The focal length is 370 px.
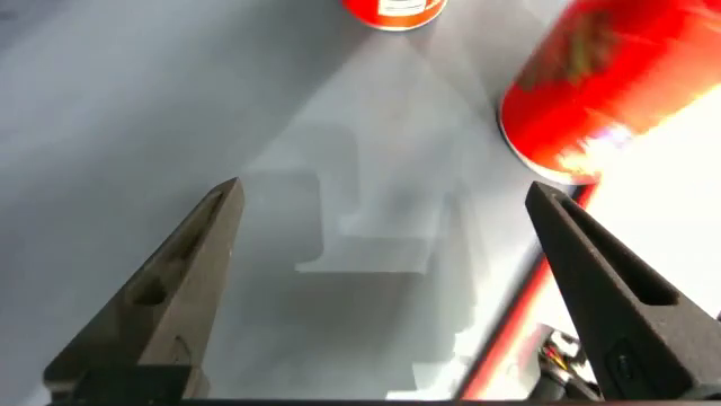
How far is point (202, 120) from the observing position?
200 millimetres

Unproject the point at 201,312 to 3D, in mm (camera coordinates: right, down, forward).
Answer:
(-40, 26, 92)

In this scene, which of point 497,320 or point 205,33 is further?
point 205,33

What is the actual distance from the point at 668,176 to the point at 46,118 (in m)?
0.34

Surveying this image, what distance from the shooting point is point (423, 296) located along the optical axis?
0.17m

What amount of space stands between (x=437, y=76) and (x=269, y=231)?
0.418 ft

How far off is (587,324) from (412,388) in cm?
8.8

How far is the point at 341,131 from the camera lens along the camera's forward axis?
199 millimetres

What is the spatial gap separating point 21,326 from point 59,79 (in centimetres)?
13.4

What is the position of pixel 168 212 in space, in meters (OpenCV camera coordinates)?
(-0.096, 0.001, 0.183)

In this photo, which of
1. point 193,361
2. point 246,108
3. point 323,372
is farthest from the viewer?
point 246,108

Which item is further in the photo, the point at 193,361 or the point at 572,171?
the point at 572,171

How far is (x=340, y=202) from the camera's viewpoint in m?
0.19

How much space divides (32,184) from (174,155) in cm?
7.1

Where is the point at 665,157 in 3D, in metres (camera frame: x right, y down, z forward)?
(0.164, -0.029, 0.200)

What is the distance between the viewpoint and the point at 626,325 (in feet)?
0.26

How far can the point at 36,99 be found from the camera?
0.664 ft

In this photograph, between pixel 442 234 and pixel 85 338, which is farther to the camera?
pixel 442 234

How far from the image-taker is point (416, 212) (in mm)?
185

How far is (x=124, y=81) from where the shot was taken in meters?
0.21

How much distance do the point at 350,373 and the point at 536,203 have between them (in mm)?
103

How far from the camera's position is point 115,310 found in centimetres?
7.5

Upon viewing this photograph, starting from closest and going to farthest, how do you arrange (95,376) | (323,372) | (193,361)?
1. (95,376)
2. (193,361)
3. (323,372)
